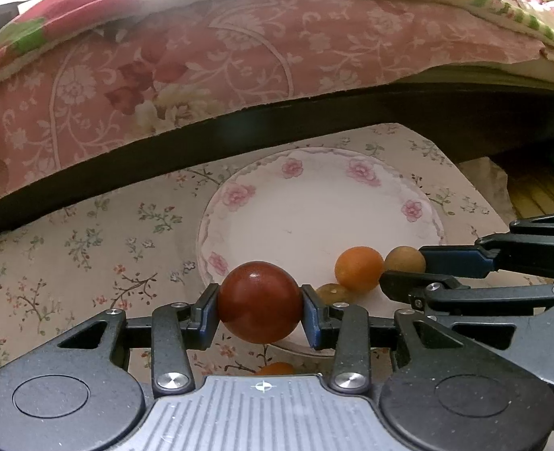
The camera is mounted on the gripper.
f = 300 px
The distance from the camera to the red fruit at (259, 306) is 0.124 m.
The distance from the camera to the surface at (198, 420) is 0.050 m.
The distance from the camera to the surface at (101, 18) is 0.181 m.
The distance from the camera to the surface at (407, 217) is 0.232 m.
